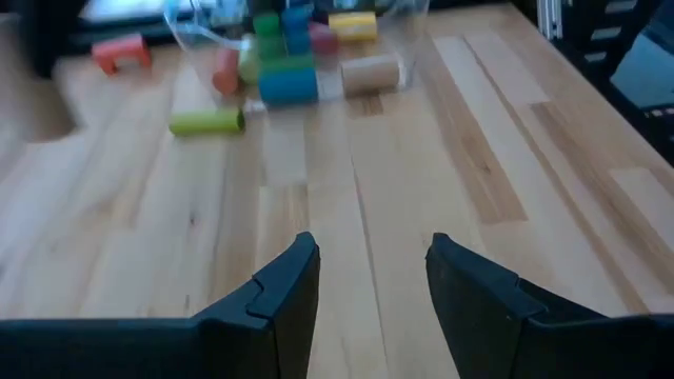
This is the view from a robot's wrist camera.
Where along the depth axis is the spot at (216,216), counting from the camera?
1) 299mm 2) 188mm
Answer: 1)
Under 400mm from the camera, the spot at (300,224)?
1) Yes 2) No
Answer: 1)
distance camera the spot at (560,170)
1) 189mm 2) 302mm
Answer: 2)
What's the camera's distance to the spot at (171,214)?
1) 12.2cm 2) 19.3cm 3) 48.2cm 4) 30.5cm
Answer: 4)
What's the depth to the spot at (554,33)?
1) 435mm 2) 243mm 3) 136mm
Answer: 1)
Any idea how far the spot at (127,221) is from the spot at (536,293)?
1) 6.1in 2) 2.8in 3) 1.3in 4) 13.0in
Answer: 4)
